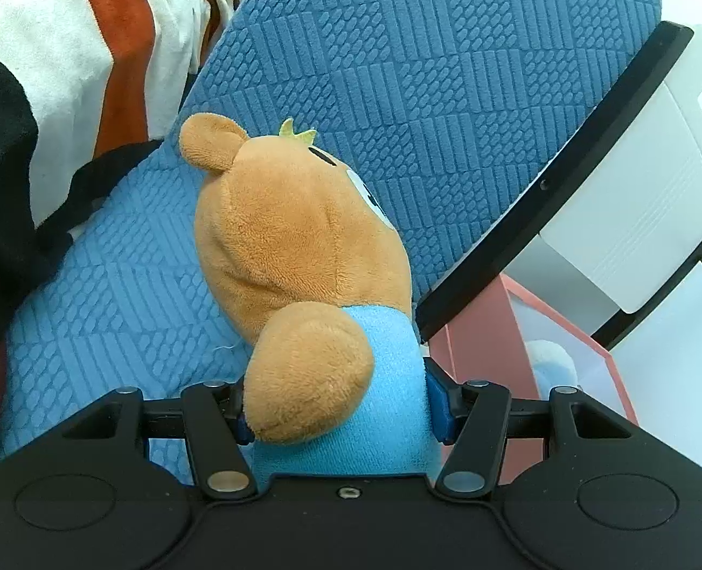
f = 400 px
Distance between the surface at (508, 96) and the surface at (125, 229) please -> 400 mm
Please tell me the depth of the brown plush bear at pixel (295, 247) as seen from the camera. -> 124 mm
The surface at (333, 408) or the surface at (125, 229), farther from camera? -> the surface at (125, 229)
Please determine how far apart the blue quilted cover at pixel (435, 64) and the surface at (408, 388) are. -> 348 mm
